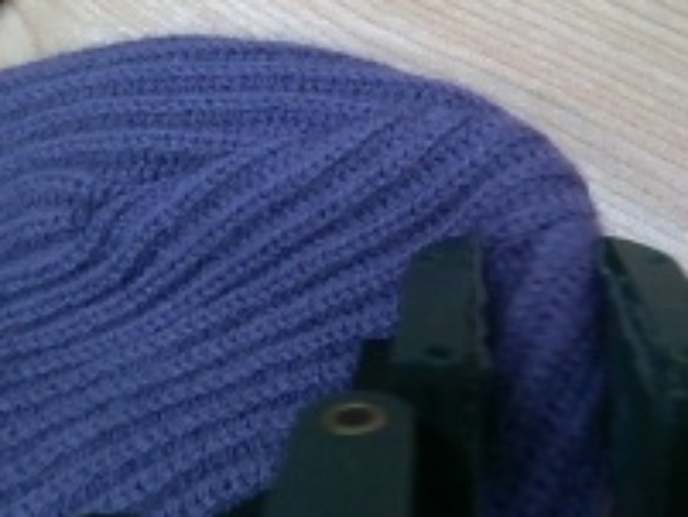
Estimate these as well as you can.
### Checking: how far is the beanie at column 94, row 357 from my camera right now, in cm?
Approx. 11.3 centimetres

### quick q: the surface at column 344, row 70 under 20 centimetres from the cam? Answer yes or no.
Yes

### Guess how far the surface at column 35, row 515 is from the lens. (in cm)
Approx. 10.5 centimetres

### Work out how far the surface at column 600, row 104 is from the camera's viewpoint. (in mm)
Approx. 122 millimetres

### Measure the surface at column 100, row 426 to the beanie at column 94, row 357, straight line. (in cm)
Approx. 1.1 centimetres

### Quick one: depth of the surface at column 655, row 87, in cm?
Approx. 12.0 centimetres

